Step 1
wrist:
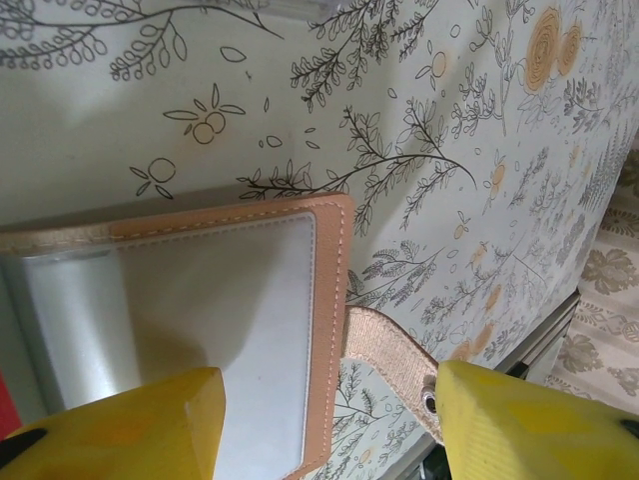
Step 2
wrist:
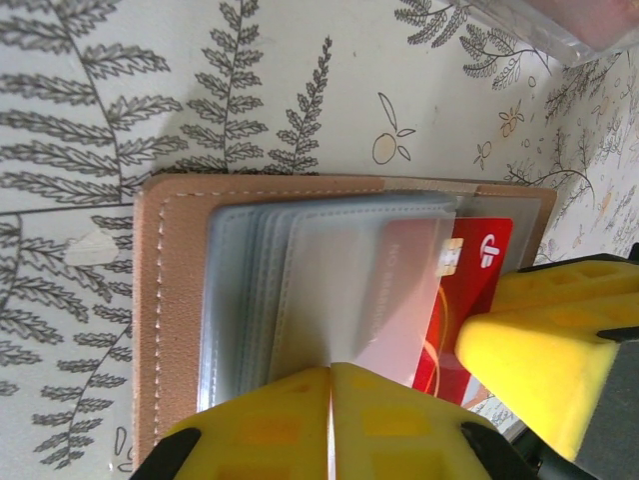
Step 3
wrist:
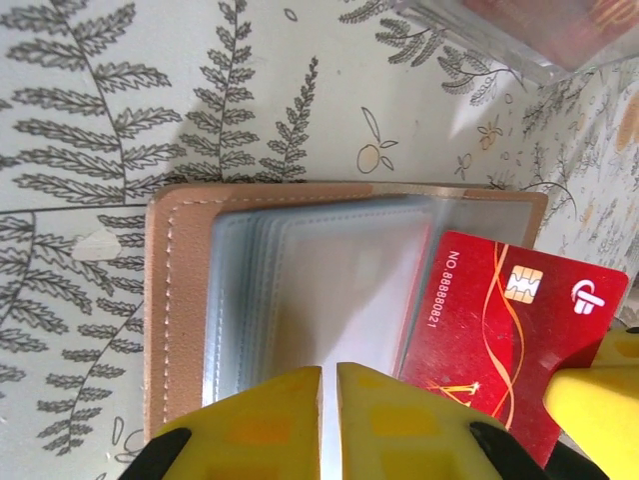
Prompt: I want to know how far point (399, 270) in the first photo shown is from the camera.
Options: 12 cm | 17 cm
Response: 17 cm

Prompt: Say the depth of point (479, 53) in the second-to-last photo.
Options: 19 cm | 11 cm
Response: 11 cm

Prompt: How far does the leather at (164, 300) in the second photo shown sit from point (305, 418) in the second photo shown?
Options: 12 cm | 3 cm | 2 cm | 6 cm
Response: 3 cm

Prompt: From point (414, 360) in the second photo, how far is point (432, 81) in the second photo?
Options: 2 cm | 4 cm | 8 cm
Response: 8 cm

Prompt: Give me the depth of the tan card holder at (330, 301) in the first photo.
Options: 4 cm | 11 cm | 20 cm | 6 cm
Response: 11 cm

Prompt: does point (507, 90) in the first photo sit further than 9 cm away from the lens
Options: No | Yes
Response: Yes

